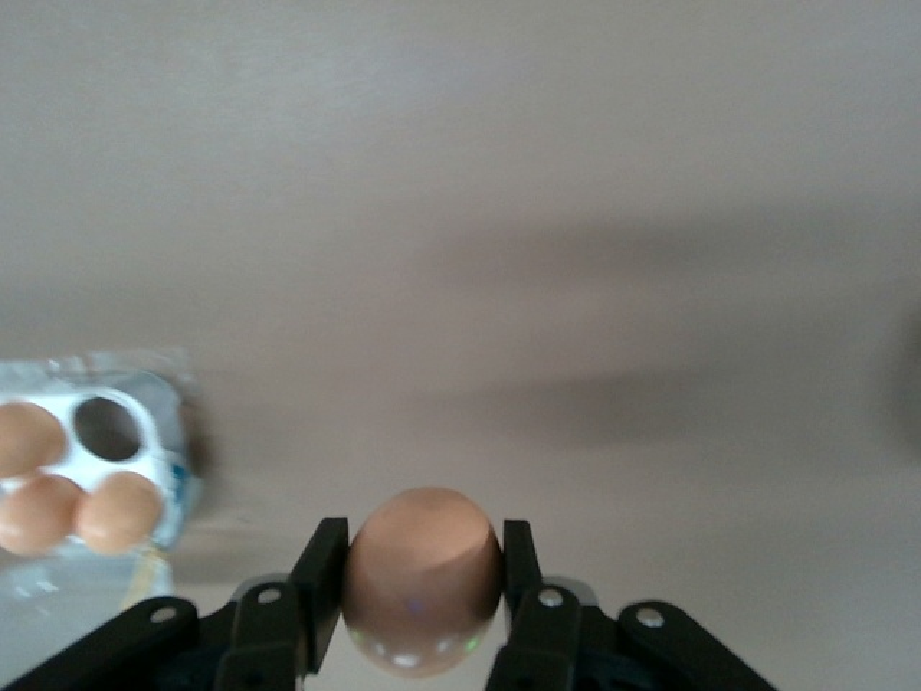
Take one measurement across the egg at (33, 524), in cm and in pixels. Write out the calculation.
True span ≈ 4.2 cm
Endpoints: (23, 554), (50, 474)
Apparent span = √((50 − 23)² + (554 − 474)²) = 84 px
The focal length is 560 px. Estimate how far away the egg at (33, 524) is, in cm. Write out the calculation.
Depth = focal length × true span / apparent span = 560 × 4.2 / 84 = 28.0 cm
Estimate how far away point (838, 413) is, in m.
0.32
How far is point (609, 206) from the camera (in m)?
0.28
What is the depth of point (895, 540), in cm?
34.2
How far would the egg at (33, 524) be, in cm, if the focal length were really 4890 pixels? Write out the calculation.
Depth = focal length × true span / apparent span = 4890 × 4.2 / 84 = 244.5 cm
